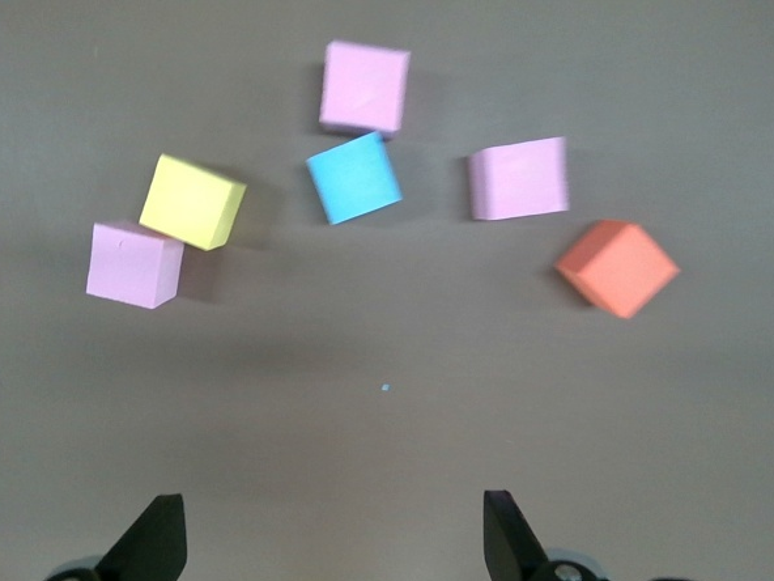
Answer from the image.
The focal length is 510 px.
Which way does the yellow cube seen at (x=191, y=206) slide in the picture if it's pulled toward the light blue block seen at (x=354, y=179), left or right? Right.
If this photo were printed on clear film and viewed from the back, would the pink cube seen at (x=362, y=97) be on the right or left of the pink block seen at (x=136, y=262)? Left.
If someone wants to set a spoon beside the yellow cube seen at (x=191, y=206) on the same side as the gripper, which side, left or right, in the camera's view should they use? Right.
After rotating the image 360 degrees, does the pink cube seen at (x=362, y=97) appear to the left of the pink block seen at (x=136, y=262)? No.
